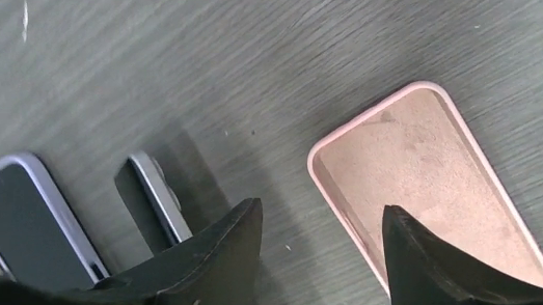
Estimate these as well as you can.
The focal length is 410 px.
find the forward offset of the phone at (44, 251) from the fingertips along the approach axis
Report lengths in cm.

5.3 cm from the fingertips.

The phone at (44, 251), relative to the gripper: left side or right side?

I'd say left.

